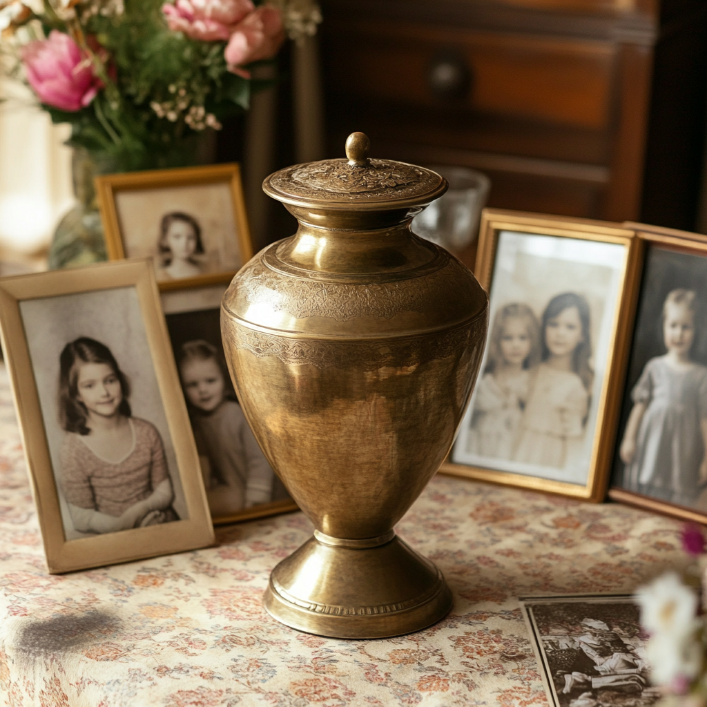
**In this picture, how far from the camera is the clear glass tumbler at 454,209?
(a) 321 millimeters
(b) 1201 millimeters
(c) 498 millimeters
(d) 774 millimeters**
(b)

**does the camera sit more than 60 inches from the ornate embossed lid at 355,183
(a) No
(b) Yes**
(a)

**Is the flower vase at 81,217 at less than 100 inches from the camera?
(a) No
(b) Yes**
(b)

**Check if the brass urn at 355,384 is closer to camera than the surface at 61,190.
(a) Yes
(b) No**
(a)

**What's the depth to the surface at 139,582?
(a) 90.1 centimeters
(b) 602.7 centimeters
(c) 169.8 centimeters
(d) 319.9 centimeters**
(a)

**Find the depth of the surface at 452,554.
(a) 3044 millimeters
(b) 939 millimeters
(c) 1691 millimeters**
(b)

